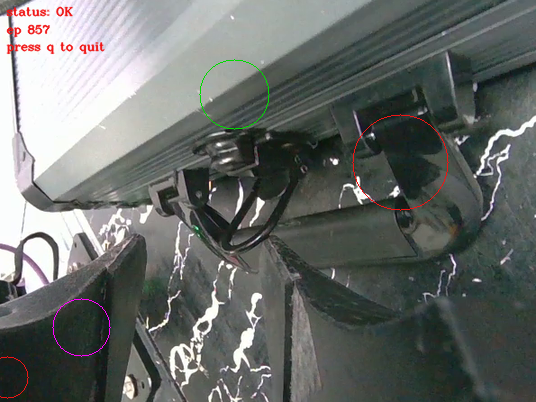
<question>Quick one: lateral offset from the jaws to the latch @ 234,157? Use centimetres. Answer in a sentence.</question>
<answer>The horizontal offset in the image from the tool tip to the latch @ 234,157 is 1.3 cm right.</answer>
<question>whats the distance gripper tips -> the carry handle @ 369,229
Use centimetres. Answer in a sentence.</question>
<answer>The Euclidean distance from the gripper fingertips to the carry handle @ 369,229 is 6.4 cm.</answer>
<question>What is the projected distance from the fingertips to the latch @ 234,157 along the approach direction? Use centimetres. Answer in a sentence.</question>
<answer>Along where the gripper points, the separation between its tips and the latch @ 234,157 is 2.1 cm.</answer>
